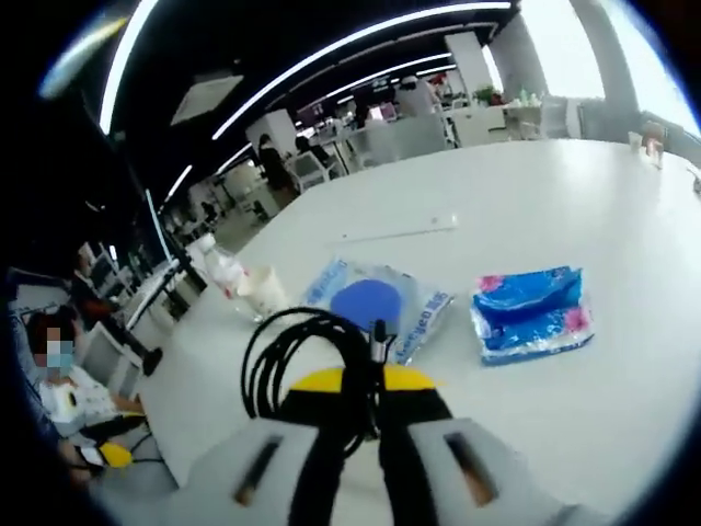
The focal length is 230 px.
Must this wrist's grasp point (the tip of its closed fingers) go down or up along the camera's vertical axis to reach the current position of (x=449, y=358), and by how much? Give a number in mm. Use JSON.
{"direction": "down", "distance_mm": 37}

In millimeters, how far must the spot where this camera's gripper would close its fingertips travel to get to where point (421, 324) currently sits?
116

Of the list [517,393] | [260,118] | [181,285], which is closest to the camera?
[517,393]

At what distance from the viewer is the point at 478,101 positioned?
2.305 meters

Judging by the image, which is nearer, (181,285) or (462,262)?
(462,262)

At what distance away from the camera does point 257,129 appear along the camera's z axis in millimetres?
4575

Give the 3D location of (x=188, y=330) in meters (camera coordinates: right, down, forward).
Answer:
(-0.465, 0.174, 0.476)

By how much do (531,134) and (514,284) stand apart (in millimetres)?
2563

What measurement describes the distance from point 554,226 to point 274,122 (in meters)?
6.076

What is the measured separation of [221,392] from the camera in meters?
0.270

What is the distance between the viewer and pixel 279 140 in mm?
4849

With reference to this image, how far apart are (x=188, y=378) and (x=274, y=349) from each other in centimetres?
37.6

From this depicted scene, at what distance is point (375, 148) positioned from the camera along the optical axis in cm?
121.3

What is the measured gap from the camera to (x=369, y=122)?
222.4cm

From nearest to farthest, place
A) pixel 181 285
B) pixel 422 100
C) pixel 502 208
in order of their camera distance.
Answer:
pixel 502 208 < pixel 181 285 < pixel 422 100

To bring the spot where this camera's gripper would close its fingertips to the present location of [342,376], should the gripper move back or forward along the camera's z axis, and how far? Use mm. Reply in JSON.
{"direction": "back", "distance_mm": 33}

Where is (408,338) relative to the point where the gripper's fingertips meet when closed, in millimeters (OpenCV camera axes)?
(38, 20, 102)

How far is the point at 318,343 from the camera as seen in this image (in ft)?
0.953

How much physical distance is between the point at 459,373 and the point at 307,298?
0.244m

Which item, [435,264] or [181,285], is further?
[181,285]

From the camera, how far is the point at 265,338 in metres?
0.338

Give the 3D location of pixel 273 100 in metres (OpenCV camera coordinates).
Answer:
(-2.056, -3.887, 4.072)

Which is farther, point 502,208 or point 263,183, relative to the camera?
point 263,183

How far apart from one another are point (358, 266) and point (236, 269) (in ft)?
0.665

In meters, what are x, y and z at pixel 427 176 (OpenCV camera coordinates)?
(0.196, -0.262, 0.622)

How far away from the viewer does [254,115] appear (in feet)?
14.086

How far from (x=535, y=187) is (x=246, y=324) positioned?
2.143 feet
